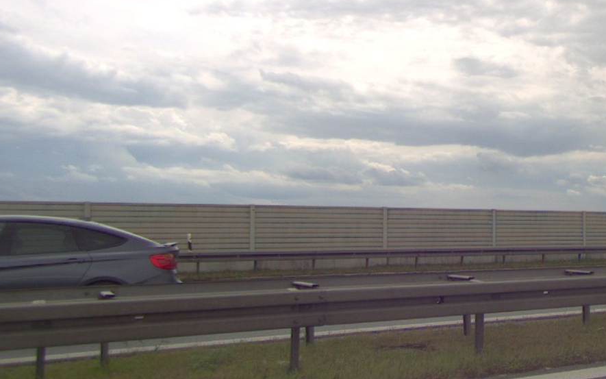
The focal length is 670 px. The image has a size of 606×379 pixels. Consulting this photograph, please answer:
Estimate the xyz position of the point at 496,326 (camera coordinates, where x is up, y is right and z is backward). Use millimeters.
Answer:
(-1652, 2420, -8147)

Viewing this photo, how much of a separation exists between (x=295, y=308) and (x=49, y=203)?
17.3 meters

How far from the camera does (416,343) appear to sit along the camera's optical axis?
24.3 ft

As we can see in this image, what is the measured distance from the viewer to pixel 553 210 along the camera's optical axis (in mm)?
28102

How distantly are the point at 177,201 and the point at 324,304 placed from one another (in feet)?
57.0

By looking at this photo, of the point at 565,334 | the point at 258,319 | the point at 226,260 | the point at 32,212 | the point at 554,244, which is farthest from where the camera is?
the point at 554,244

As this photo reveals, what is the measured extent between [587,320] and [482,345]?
253 cm

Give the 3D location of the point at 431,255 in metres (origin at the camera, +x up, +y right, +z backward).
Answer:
(-2.47, 5.03, -25.92)

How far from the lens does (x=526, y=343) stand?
719cm

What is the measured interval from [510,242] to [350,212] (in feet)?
24.2

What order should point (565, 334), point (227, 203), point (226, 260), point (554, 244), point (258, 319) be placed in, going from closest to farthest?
point (258, 319)
point (565, 334)
point (226, 260)
point (227, 203)
point (554, 244)

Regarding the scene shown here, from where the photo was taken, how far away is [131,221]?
22.3 metres

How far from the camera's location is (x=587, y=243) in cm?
2695

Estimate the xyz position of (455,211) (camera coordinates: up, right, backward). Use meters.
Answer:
(-0.84, 6.10, -26.39)

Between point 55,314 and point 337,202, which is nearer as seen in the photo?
point 55,314

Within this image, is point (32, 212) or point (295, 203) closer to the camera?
point (32, 212)

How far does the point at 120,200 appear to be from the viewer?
2236 cm

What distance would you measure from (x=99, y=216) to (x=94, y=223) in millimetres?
259

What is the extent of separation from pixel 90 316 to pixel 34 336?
1.20 ft

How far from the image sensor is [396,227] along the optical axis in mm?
25445

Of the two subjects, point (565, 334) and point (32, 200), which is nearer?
point (565, 334)

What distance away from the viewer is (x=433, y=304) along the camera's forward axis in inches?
248

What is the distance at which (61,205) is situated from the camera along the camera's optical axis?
21.7 meters
